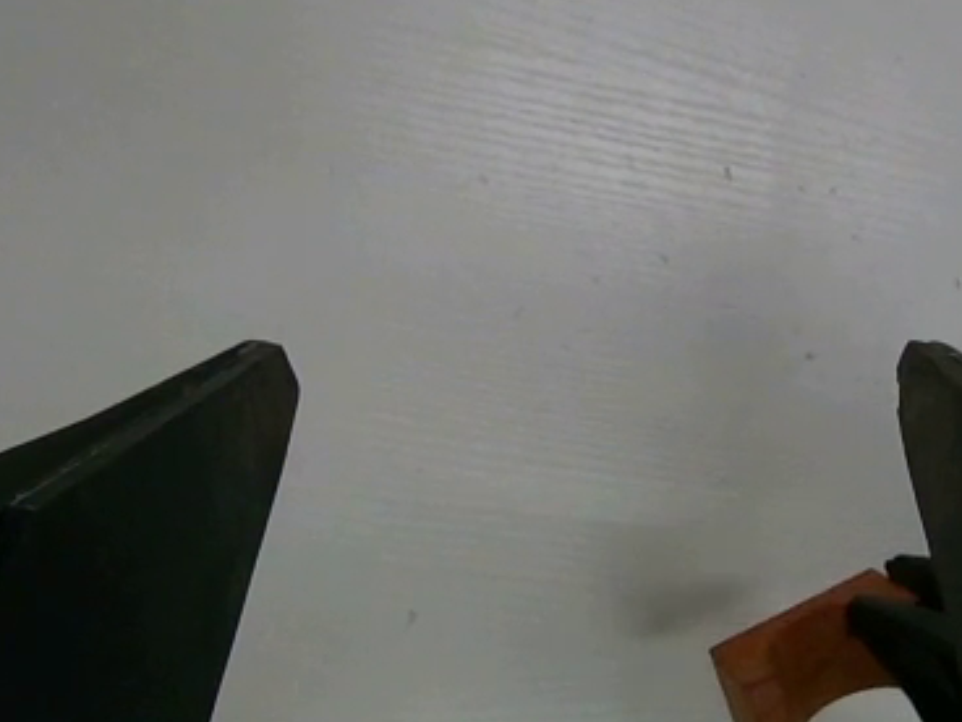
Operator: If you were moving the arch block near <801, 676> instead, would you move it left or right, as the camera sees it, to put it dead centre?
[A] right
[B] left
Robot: [B] left
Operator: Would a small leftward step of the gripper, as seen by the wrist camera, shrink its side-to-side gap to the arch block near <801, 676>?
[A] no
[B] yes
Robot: [A] no
